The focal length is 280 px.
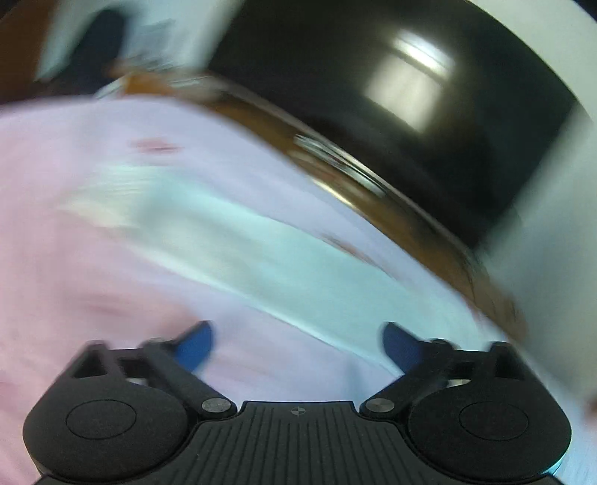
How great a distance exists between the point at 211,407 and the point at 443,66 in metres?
0.890

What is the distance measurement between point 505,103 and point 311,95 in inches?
23.46

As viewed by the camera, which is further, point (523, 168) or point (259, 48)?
point (259, 48)

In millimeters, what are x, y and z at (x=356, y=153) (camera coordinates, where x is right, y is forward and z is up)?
(177, 792, 320)

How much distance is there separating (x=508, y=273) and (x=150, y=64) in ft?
5.860

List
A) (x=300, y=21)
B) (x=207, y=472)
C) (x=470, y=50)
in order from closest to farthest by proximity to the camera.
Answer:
(x=207, y=472), (x=470, y=50), (x=300, y=21)

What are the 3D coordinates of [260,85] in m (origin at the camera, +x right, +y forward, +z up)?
(-0.127, 0.804, 0.585)

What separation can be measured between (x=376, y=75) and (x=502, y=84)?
1.254ft

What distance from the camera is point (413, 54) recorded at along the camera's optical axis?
594 mm

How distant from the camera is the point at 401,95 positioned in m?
0.665

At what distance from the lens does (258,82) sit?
0.802 meters

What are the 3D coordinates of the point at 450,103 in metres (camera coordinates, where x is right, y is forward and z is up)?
(0.430, 0.613, 0.440)

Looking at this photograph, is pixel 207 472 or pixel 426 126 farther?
pixel 426 126

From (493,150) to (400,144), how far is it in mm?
287

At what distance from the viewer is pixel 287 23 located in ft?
2.210

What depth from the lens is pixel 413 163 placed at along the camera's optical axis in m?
0.736

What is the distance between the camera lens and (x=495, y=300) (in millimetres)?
781

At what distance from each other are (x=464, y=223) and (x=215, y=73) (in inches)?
39.63

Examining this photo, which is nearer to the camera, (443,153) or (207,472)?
(207,472)

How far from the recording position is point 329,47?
2.202ft

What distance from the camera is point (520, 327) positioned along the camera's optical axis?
76.5cm

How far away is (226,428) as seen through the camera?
5.3cm

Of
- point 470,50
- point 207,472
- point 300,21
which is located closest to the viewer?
point 207,472
